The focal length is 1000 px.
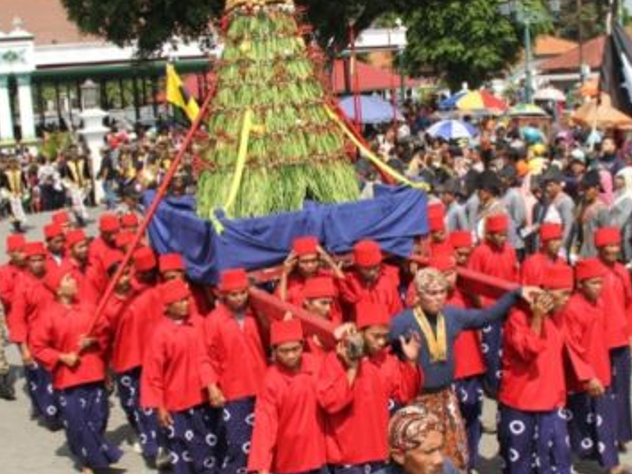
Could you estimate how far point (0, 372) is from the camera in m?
9.56

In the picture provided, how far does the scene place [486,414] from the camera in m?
8.43

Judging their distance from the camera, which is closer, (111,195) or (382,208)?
(382,208)

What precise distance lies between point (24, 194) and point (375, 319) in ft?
55.6

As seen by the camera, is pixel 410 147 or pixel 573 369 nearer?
pixel 573 369

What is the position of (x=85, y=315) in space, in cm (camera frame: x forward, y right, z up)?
(729, -167, -57)

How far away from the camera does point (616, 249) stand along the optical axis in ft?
23.0

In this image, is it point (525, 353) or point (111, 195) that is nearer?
point (525, 353)

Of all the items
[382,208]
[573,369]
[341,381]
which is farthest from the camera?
[382,208]

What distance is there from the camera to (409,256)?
25.6 ft

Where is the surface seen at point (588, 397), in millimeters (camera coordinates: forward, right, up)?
(6652, 1812, -1072)

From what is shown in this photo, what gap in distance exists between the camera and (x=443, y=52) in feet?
129

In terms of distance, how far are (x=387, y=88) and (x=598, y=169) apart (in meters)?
24.4

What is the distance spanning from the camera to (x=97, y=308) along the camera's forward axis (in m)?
7.34

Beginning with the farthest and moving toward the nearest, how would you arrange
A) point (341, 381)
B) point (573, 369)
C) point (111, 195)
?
1. point (111, 195)
2. point (573, 369)
3. point (341, 381)

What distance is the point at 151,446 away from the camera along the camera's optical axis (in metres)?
7.68

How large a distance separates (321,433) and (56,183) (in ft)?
59.8

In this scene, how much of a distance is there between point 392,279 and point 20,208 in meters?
13.5

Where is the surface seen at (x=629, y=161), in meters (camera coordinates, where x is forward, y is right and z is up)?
(13.03, 4.12, 0.99)

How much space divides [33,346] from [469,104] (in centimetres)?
1646

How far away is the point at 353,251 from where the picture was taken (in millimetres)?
7418

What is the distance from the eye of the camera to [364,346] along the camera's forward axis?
5.30 meters

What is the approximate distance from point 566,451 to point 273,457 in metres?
1.86
